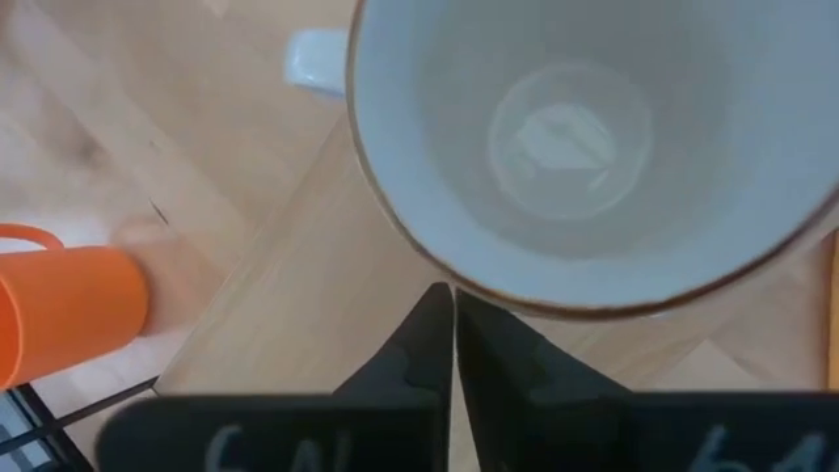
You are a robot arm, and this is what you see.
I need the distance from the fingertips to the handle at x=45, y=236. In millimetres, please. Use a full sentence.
The handle at x=45, y=236 lies roughly 375 millimeters from the fingertips.
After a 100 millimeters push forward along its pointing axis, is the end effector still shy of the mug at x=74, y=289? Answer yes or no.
Yes
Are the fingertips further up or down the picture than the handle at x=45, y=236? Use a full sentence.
In the picture, the fingertips appear further down.
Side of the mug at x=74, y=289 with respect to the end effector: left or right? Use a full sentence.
To reach the mug at x=74, y=289, the hand has to go left.
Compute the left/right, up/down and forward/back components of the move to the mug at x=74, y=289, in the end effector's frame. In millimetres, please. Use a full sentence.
In the gripper frame, the offset from the fingertips to the mug at x=74, y=289 is 236 millimeters to the left, 75 millimeters down and 150 millimeters forward.
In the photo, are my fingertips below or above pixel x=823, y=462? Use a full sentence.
The fingertips appear above pixel x=823, y=462 in the photo.
